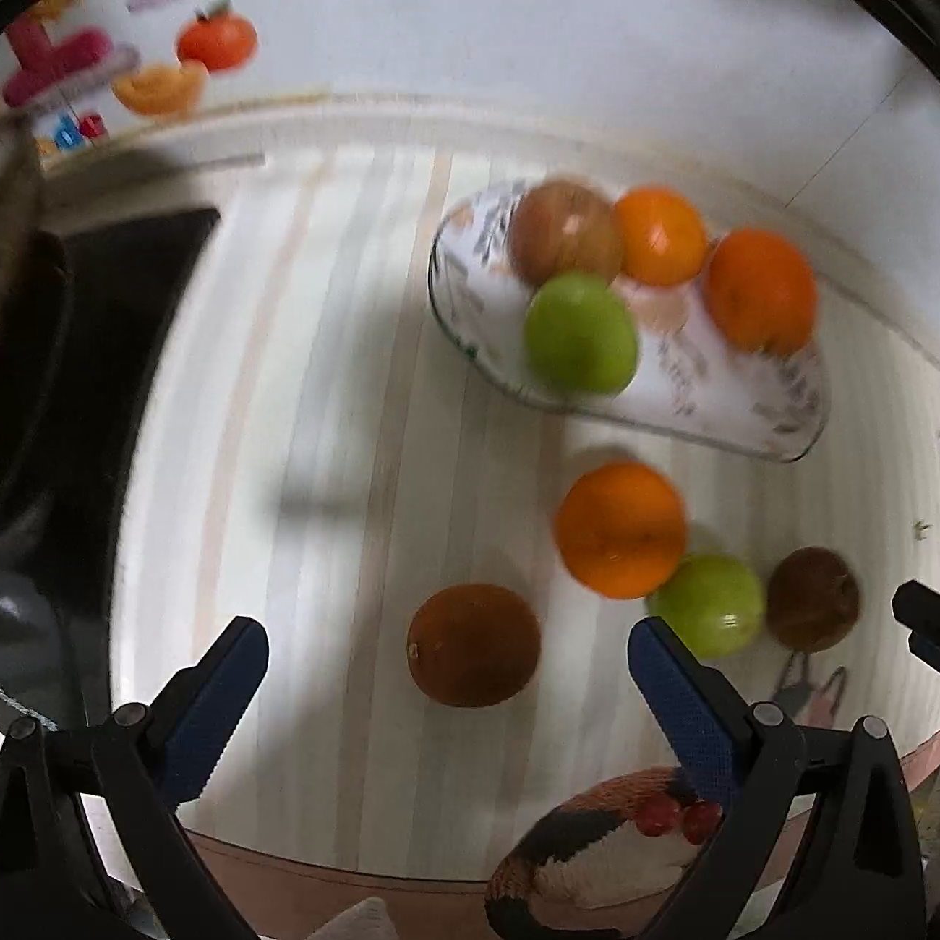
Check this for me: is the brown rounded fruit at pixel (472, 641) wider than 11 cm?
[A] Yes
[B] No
[B] No
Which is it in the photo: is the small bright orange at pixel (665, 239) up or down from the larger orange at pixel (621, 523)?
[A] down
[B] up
[B] up
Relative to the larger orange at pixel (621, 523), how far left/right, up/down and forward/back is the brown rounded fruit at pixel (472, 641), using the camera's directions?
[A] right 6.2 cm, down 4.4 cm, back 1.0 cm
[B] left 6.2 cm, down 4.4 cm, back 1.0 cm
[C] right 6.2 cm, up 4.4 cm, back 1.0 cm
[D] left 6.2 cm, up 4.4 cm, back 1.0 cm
[B] left 6.2 cm, down 4.4 cm, back 1.0 cm
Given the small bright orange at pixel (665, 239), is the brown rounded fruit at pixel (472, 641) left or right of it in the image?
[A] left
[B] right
[A] left
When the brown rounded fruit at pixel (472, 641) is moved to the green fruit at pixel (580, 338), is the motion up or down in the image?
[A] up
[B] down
[A] up
